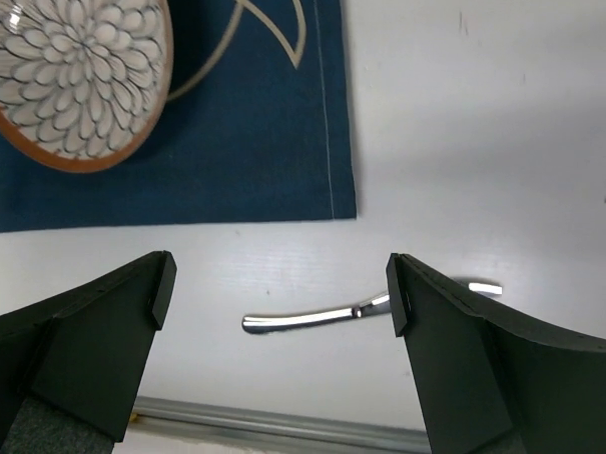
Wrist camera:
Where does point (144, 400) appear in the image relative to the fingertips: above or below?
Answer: Point (144, 400) appears below the fingertips in the image.
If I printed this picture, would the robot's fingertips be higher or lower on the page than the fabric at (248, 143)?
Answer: The robot's fingertips are lower in the picture.
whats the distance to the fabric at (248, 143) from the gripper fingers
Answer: 18.5 cm in a straight line.
